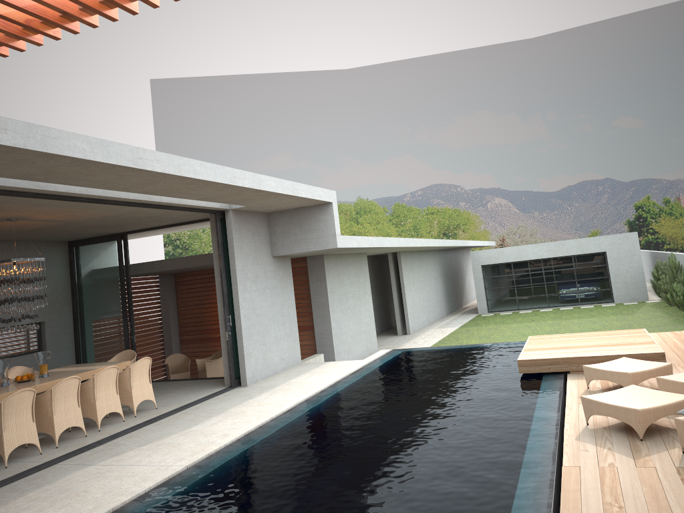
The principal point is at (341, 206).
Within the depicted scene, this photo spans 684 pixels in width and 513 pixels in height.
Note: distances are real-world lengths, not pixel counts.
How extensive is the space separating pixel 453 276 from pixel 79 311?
20.1 m

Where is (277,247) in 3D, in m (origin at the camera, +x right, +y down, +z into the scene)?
(-1.34, 0.84, 12.28)

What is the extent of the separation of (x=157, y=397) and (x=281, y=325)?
2839 mm

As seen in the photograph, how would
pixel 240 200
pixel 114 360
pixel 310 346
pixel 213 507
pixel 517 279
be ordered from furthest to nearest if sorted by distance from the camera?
pixel 517 279, pixel 310 346, pixel 114 360, pixel 240 200, pixel 213 507

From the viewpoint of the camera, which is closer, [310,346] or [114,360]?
[114,360]

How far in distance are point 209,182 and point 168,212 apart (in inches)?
115

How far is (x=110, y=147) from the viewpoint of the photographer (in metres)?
6.24

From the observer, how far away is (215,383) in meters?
11.4

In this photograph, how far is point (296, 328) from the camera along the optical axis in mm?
12904

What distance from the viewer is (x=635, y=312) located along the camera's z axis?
20070mm

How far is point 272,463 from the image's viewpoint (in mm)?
6113

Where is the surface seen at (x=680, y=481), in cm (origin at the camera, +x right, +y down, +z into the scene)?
(256, 208, 447)

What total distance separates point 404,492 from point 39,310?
10310mm

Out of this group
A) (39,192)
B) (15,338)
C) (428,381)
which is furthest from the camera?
(15,338)

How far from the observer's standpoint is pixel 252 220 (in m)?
11.8

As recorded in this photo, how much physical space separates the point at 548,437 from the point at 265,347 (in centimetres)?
667

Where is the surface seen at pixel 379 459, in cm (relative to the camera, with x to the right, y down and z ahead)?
(37, 249, 583)

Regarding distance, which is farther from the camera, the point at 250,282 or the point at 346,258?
the point at 346,258

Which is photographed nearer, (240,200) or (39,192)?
(39,192)

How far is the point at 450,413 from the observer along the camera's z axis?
7246 millimetres

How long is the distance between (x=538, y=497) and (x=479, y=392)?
12.2ft

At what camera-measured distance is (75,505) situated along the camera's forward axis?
551cm

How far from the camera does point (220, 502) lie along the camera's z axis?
517 centimetres
